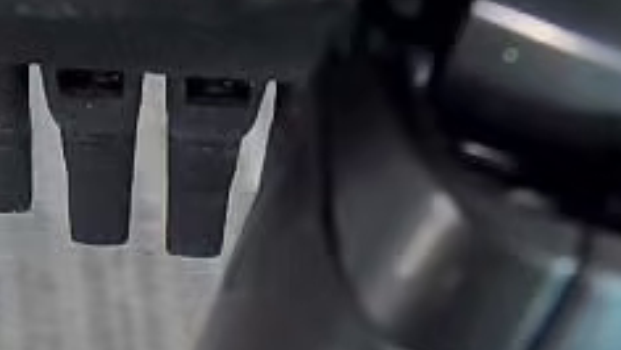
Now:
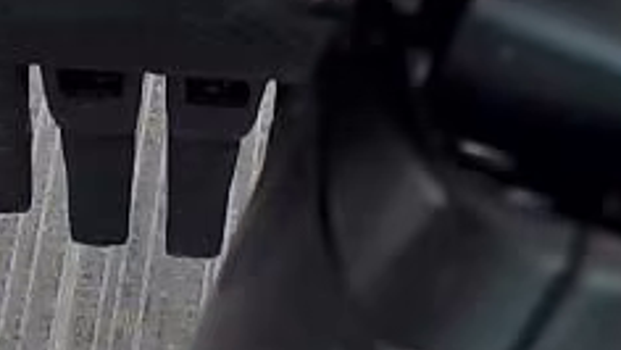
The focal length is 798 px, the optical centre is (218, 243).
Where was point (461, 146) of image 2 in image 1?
on the gripper
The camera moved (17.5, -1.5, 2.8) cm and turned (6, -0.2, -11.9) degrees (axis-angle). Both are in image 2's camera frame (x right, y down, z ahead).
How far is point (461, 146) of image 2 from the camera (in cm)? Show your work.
Same point in image 1: it moves with the camera, so can't triangulate
Depth ≈ 5.5 cm
